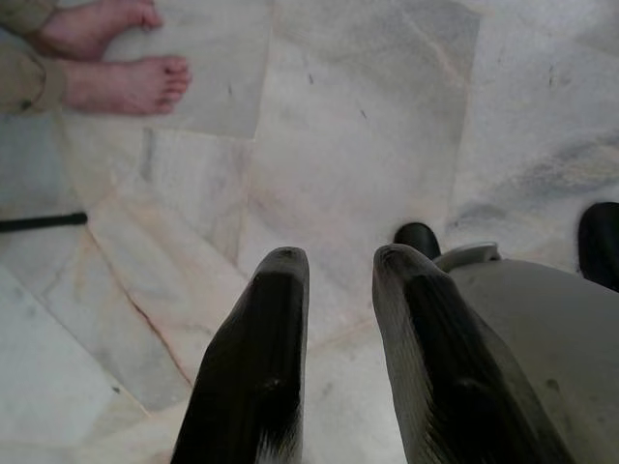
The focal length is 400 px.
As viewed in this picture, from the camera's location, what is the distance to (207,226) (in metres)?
0.688

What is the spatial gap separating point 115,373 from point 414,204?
63.2 cm

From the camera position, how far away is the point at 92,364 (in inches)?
29.48

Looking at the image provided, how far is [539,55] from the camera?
580 millimetres

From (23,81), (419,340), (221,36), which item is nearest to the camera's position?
(419,340)

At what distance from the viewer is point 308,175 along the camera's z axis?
648 millimetres

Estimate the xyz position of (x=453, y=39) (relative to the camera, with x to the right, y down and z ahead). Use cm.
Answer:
(22.6, -29.8, 59.8)

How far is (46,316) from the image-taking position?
0.768 m

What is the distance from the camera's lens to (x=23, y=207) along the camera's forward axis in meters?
0.786

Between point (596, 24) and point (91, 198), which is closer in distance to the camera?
point (596, 24)

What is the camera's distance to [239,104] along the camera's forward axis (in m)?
0.664

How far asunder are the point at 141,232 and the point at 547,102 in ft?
2.329

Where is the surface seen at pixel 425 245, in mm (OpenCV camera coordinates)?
(179, 22, 591)

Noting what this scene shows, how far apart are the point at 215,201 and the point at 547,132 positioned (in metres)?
0.545

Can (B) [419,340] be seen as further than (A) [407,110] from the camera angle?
No

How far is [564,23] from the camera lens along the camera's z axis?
0.572m

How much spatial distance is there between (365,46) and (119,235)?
21.54 inches

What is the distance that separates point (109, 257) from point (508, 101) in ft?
2.421

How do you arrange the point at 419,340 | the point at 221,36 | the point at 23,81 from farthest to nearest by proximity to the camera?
the point at 221,36
the point at 23,81
the point at 419,340

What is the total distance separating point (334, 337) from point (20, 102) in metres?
0.592

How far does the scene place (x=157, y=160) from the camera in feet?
2.303

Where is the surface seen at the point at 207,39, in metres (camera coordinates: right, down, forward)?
(-0.172, -0.331, 0.669)
